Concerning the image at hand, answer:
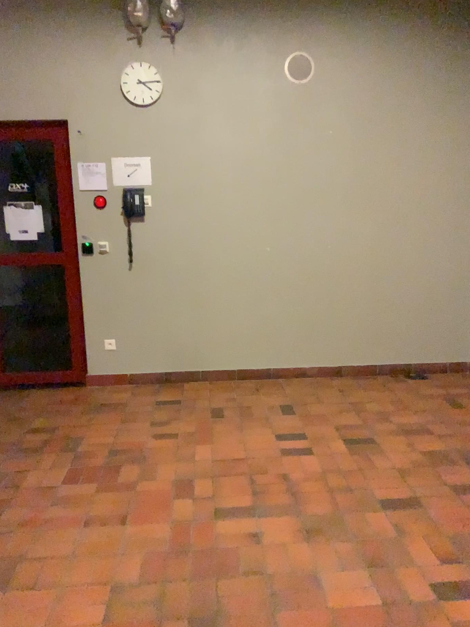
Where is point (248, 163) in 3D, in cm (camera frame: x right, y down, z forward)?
(10, -118, 426)

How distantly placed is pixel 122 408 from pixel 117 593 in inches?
76.6

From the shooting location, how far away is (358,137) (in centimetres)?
425

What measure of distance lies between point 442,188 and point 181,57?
2285 mm

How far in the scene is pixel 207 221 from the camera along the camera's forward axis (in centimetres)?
433

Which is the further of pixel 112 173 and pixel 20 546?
pixel 112 173

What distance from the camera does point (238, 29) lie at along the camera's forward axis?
4.04m

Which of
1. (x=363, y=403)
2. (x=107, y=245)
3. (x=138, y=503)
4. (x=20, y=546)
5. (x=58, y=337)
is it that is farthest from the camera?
(x=58, y=337)

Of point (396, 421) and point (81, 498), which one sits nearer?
point (81, 498)

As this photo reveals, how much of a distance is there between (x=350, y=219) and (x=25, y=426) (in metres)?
2.88

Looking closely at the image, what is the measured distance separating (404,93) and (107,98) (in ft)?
7.49

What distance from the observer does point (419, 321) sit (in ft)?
15.1

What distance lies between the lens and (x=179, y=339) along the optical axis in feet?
14.8

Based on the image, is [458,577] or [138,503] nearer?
[458,577]

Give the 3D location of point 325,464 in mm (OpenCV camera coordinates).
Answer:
(507, 852, 3073)

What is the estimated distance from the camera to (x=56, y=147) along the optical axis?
13.7ft

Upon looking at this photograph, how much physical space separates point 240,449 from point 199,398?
0.93 m

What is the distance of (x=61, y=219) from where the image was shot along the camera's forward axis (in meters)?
4.29

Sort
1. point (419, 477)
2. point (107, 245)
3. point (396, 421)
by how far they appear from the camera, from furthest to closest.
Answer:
point (107, 245) → point (396, 421) → point (419, 477)

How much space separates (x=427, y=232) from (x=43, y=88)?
320 centimetres

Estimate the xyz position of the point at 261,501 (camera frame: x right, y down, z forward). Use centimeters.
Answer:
(13, 93, 272)

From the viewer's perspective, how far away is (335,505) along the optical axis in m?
2.66

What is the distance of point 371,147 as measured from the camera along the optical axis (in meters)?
4.27
